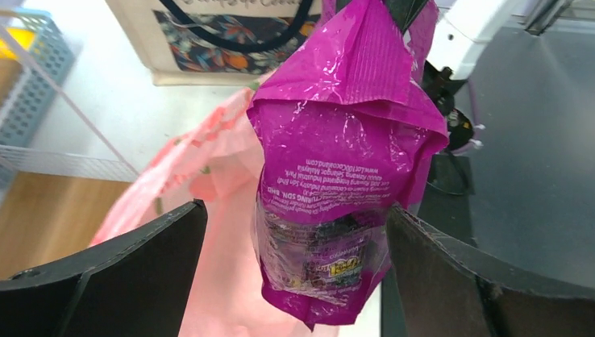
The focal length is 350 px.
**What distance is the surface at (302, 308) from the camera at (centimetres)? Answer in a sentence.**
The surface at (302, 308) is at a depth of 16.2 cm.

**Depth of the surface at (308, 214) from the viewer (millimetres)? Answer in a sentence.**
The surface at (308, 214) sits 125 mm from the camera.

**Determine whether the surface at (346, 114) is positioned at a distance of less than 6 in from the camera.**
Yes

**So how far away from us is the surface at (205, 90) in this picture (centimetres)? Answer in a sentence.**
The distance from the camera to the surface at (205, 90) is 59.5 cm.

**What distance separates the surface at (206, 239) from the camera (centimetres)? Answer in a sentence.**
From the viewpoint of this photo, the surface at (206, 239) is 47.8 cm away.

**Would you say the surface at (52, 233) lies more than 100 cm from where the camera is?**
No

